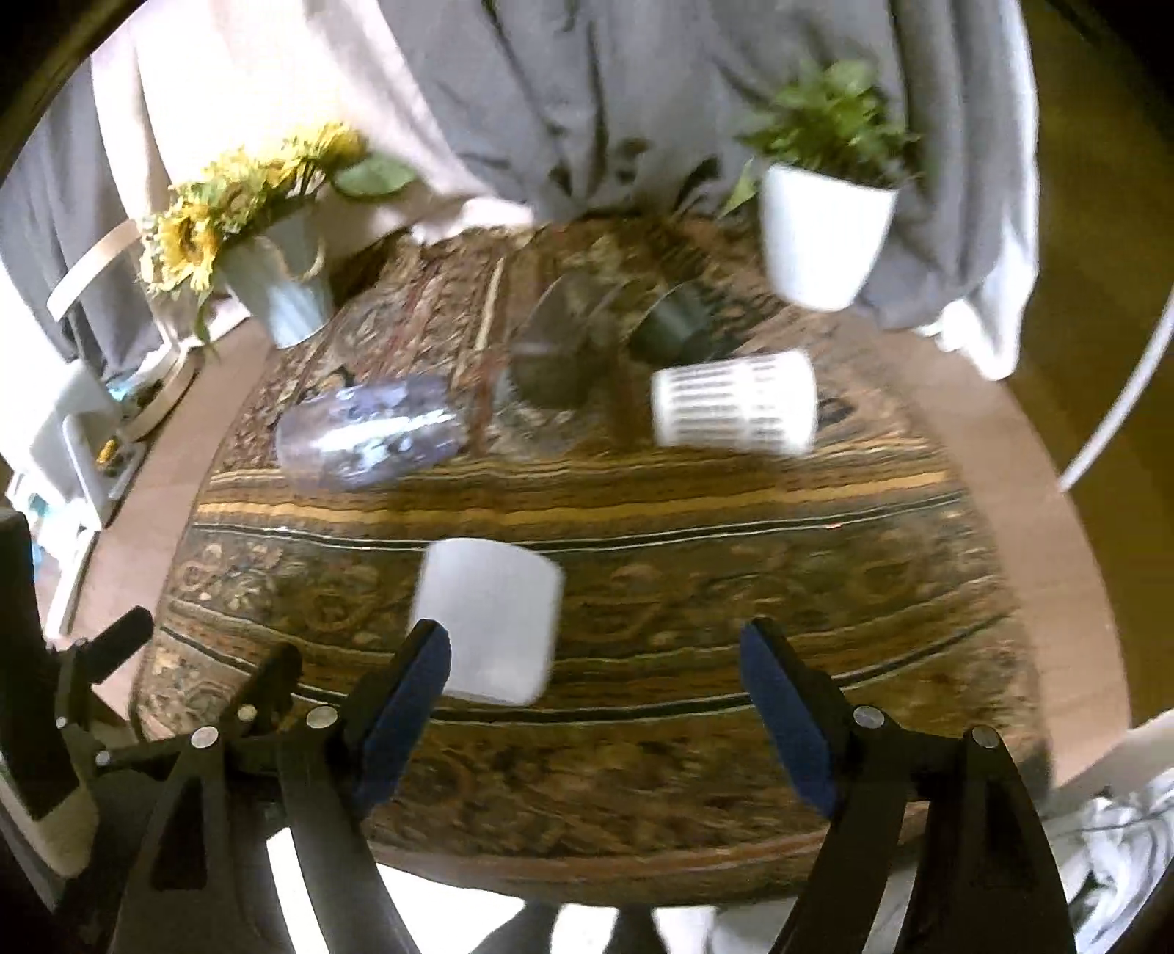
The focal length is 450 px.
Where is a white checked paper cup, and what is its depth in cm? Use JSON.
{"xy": [760, 402], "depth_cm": 25.0}
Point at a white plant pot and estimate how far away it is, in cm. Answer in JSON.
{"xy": [825, 227], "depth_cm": 32.1}
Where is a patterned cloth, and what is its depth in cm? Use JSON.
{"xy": [642, 783], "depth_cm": 18.6}
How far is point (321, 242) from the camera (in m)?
0.391
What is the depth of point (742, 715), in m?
0.202
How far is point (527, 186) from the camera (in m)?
0.464
